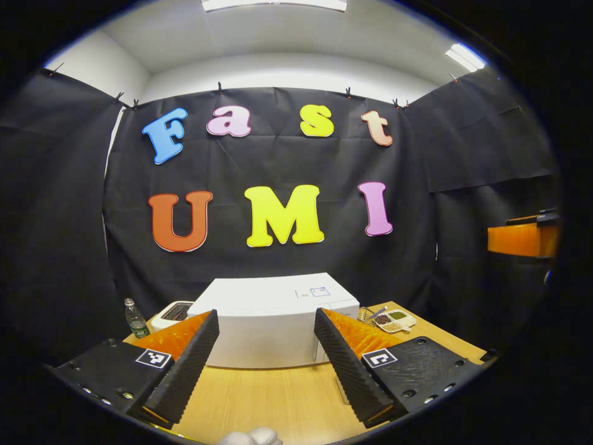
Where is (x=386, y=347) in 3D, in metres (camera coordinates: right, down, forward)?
(0.053, 0.076, 0.080)

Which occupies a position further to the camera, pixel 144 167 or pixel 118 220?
pixel 144 167

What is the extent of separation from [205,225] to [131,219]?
36.6cm

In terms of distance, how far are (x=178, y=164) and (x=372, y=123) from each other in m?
1.057

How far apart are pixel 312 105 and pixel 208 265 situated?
1048mm

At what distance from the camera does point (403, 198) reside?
3.065 feet

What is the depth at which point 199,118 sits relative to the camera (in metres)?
0.769

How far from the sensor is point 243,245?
31.09 inches

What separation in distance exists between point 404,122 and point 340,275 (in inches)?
44.42

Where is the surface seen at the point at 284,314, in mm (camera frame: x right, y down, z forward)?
(-20, 214, 366)

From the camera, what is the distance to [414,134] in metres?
0.965

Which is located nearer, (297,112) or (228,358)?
(228,358)

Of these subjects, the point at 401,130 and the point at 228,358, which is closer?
the point at 228,358

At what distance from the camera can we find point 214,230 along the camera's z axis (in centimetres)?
76.4

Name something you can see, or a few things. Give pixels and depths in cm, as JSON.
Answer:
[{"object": "bottle", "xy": [133, 318], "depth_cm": 34.3}, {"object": "microwave", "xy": [267, 324], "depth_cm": 36.0}]

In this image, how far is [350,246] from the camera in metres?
0.874

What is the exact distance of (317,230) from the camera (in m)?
0.866

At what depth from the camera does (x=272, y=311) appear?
14.66 inches
